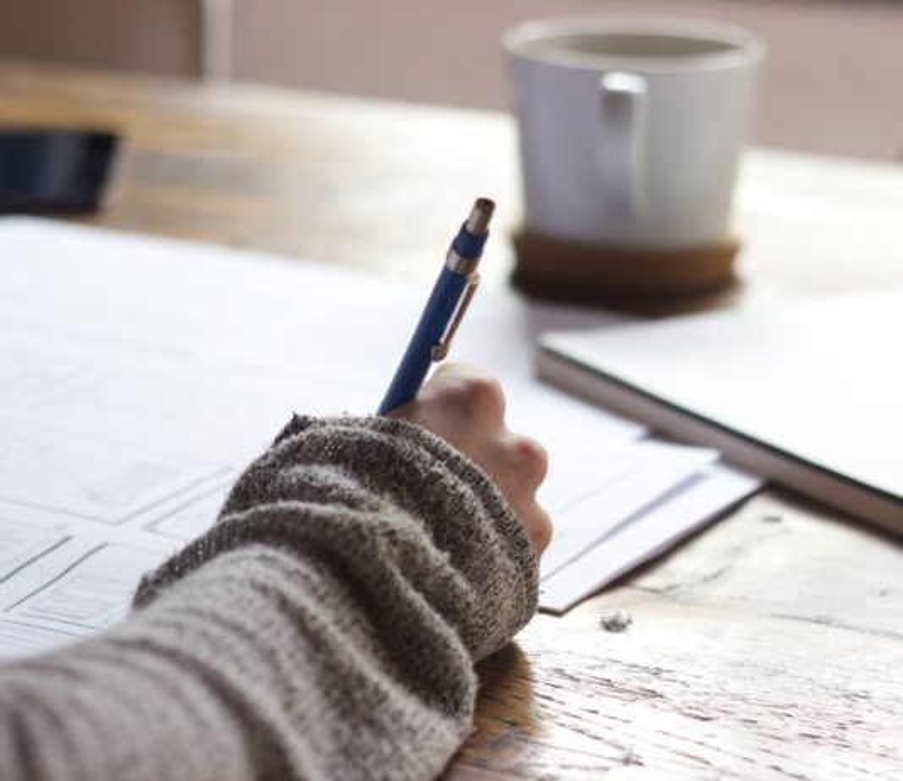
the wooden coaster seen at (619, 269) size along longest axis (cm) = 9
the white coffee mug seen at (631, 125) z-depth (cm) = 89
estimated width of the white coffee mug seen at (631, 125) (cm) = 9
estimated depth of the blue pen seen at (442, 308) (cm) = 64
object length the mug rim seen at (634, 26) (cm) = 11
